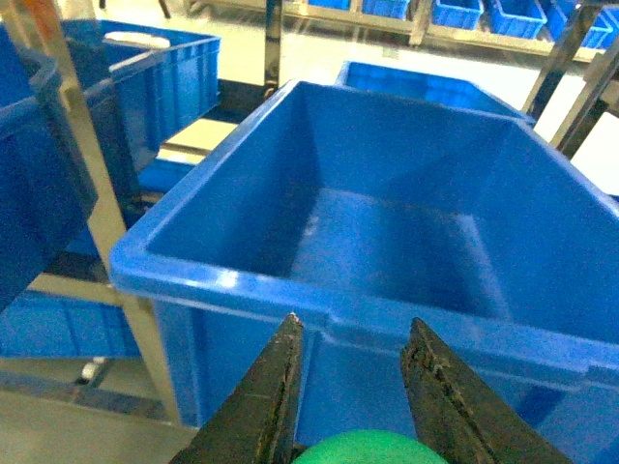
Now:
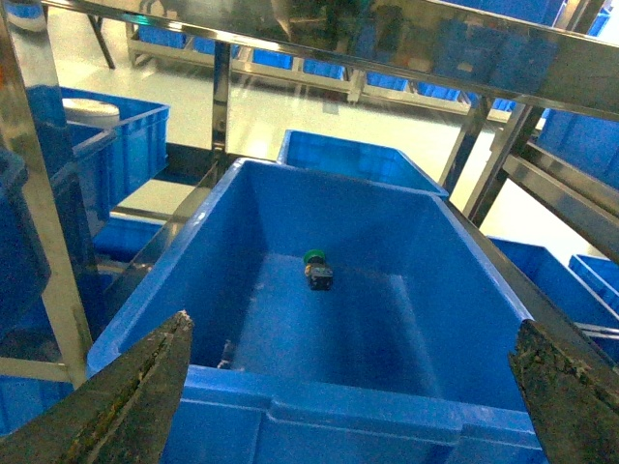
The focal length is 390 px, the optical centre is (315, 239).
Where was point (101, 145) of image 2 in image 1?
[142, 66]
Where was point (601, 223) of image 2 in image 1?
out of view
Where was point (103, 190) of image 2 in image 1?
[149, 120]
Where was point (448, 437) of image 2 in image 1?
[566, 379]
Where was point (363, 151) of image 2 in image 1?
[430, 83]
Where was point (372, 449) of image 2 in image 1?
hidden
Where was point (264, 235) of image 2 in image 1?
[319, 168]
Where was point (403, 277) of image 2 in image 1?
[475, 218]
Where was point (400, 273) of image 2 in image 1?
[472, 213]
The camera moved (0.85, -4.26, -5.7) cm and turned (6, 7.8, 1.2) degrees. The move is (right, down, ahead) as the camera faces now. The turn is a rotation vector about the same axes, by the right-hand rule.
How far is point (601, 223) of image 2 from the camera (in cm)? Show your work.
In image 1: out of view, so can't triangulate
Depth ~ 70.5 cm
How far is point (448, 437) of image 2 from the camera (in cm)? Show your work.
In image 1: (566, 379)
Lens distortion: small
With the camera's turn undone = (566, 379) rotated by (-6, -7.8, -1.2) degrees = (508, 410)
Parallax in x = 508 - 448 = 60 px
Pixels from centre = 508 - 315 = 193 px
Depth = (focal length * move right - pixels from centre * move ahead) / parallax = (390 * 0.85 - 193 * (-5.7)) / 60 = (331.5 - (-1100.1)) / 60 = 1431.6 / 60 = 23.9 cm
